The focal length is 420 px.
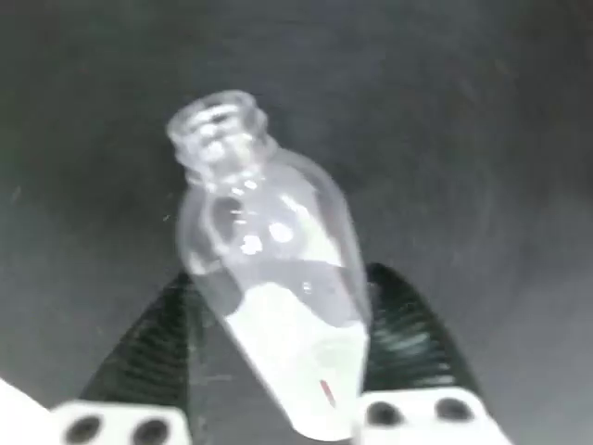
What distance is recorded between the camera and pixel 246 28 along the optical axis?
0.090 m

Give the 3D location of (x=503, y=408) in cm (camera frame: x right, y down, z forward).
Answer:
(12.1, 10.9, 24.1)

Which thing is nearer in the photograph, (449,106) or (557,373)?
(449,106)

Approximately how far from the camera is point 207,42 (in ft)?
0.296

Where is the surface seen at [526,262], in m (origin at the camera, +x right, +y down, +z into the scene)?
(0.089, 0.017, 0.159)

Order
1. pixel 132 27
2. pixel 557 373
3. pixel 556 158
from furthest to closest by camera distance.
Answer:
1. pixel 557 373
2. pixel 556 158
3. pixel 132 27

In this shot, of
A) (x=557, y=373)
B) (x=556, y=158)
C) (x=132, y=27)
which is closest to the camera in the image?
(x=132, y=27)

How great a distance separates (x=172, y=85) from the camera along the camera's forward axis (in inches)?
3.75

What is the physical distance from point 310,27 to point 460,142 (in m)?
0.054

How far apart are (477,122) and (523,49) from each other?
0.020 meters

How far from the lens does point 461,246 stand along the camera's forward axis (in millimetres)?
147

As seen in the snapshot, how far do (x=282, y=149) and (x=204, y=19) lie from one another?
0.111 ft

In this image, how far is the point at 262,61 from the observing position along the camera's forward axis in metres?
0.095

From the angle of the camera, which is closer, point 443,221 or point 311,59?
point 311,59

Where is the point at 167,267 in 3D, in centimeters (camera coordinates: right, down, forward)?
(-3.9, 1.5, 13.1)

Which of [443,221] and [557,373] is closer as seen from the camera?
[443,221]

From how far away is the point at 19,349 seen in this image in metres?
0.141

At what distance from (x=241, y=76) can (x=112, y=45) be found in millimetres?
27

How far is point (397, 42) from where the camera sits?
9.7cm

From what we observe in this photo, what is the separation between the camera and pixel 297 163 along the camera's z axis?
0.350ft

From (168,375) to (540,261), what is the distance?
141mm

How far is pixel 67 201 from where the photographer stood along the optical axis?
11.0cm

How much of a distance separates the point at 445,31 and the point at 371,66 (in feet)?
0.059
